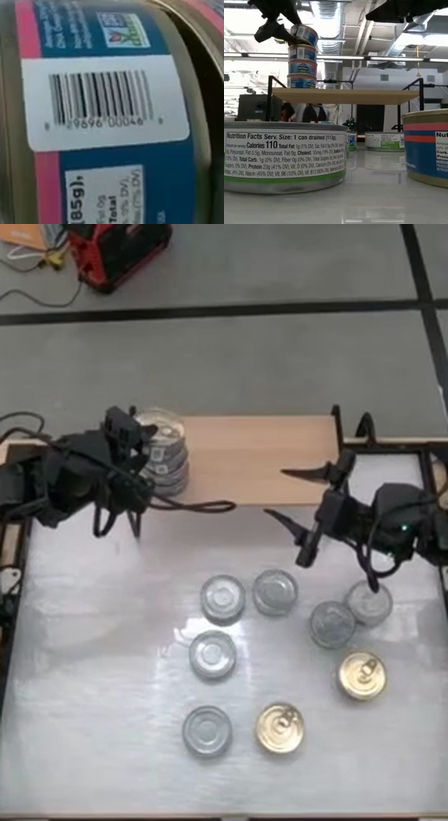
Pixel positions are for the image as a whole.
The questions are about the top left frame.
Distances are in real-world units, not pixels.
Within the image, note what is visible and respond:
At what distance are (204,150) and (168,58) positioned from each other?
2.1 centimetres

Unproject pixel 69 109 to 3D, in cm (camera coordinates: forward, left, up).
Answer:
(8.7, 0.9, 0.1)

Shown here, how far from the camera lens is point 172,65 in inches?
3.91

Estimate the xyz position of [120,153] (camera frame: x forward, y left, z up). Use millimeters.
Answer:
(89, -1, -8)

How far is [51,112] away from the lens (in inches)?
3.39

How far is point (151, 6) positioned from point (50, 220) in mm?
61

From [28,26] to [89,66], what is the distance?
0.053ft

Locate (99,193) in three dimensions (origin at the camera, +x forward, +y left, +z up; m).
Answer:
(0.088, 0.003, -0.016)

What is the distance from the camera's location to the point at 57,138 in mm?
85

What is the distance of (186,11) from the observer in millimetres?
115

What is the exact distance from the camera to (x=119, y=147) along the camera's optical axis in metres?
0.089

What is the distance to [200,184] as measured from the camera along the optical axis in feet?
0.317

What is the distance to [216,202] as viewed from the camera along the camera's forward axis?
0.319 feet

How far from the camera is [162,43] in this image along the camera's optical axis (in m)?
0.102

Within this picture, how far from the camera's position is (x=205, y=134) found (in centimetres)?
9.8
